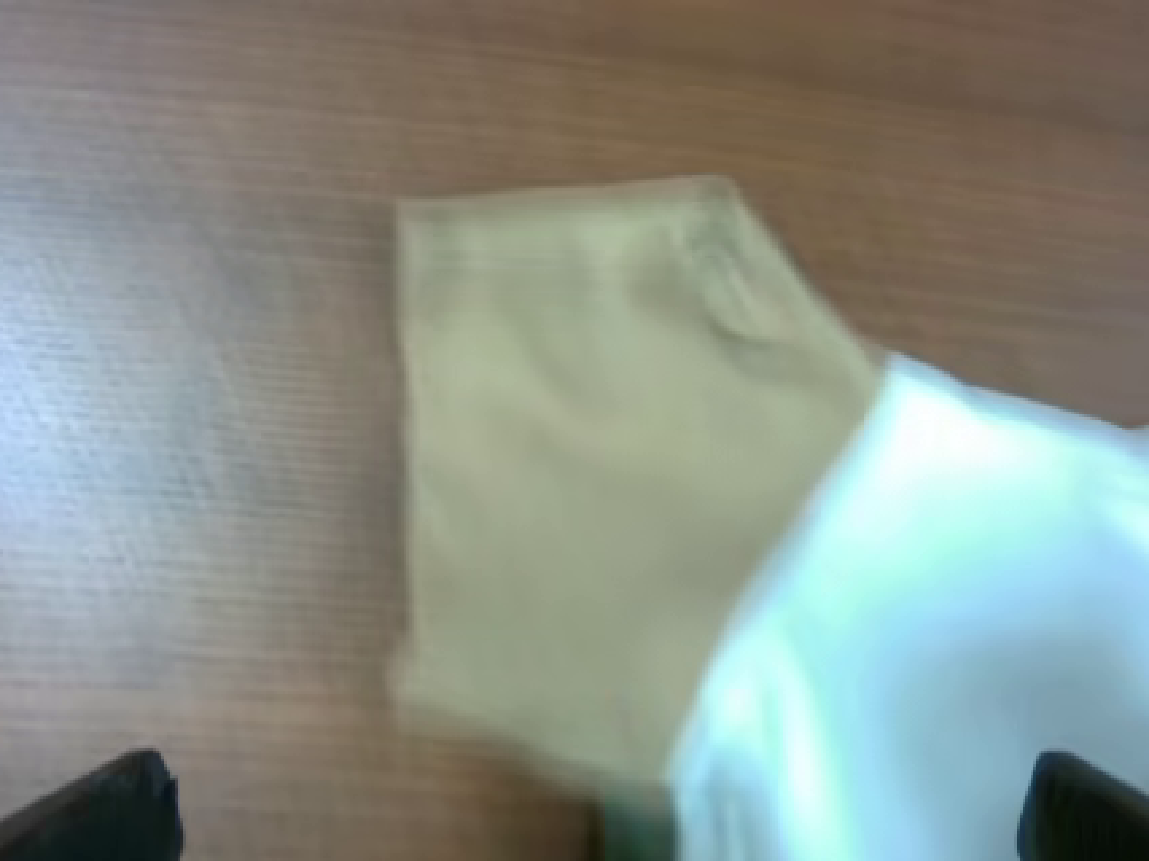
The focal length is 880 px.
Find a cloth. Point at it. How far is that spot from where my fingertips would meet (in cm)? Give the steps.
Where the fingertips would meet: at (598, 795), depth ≈ 9.5 cm
Cloth: at (644, 380), depth ≈ 18.0 cm
Forward = object depth − fingertip depth = 18.0 − 9.5 = 8.5 cm
Right of the fingertips ≈ 0.9 cm
Down from the fingertips ≈ -5.5 cm
Total distance = √(forward² + right² + down²) = √(8.5² + 0.9² + (-5.5)²) = 10.2 cm
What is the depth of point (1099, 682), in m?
0.182
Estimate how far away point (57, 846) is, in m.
0.075
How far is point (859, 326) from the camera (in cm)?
18.6
